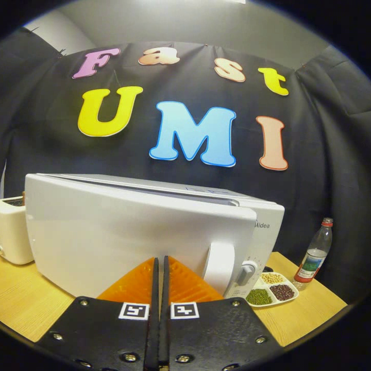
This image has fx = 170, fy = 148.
How far are the control knob at column 248, row 269 and the white microwave at column 118, row 231 from each other?
(1) 165 millimetres
(2) 309 millimetres
(1) 165 millimetres
What's the range from the camera to the white microwave at column 118, row 231?
(1) 385 millimetres
(2) 233 millimetres
(3) 141 millimetres
(3) 141 millimetres
Could you check which is nearer to the camera, the surface at column 195, row 282 or the control knob at column 248, row 269?
(1) the surface at column 195, row 282
(2) the control knob at column 248, row 269
(1) the surface at column 195, row 282
From the surface at column 87, row 193, how far is the surface at column 118, row 209?
(1) 376 millimetres
(2) 82 millimetres
(3) 39 millimetres
(4) 176 millimetres
(3) 39 millimetres
Tell me if the surface at column 209, row 302 is farther away than the surface at column 87, row 193.
(1) Yes
(2) No
(2) No
